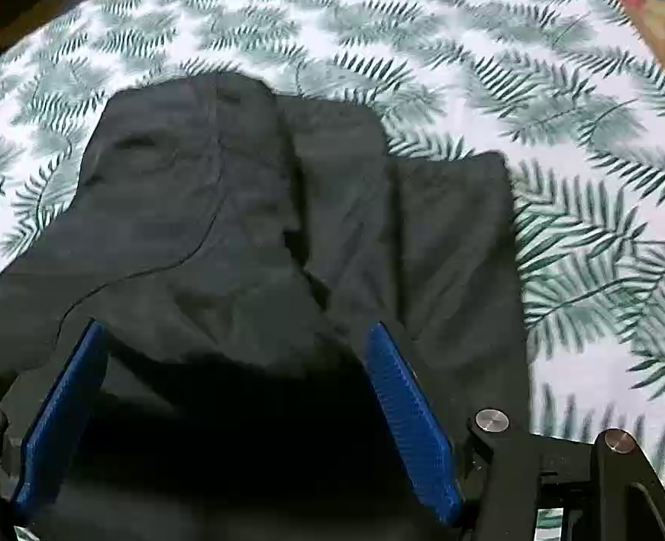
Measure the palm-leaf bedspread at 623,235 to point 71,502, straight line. Approximately 15 inches.
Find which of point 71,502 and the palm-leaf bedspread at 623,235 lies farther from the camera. The palm-leaf bedspread at 623,235.
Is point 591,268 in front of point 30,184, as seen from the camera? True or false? True.
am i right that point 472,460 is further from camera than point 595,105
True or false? False.
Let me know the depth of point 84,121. Approximately 19 inches.
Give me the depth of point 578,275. Approximately 11 inches.
